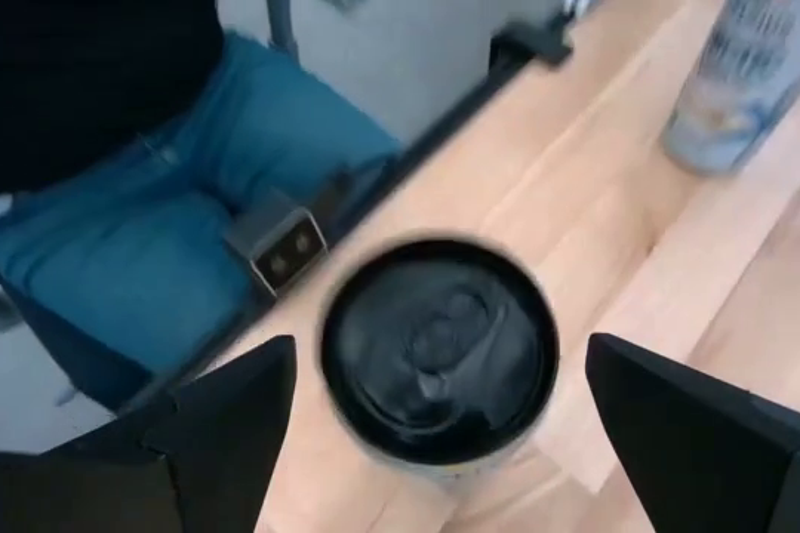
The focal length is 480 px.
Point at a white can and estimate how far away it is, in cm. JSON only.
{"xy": [777, 36], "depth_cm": 22.7}
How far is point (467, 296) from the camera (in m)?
0.111
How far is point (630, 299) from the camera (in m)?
0.272
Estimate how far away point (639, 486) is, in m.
0.088
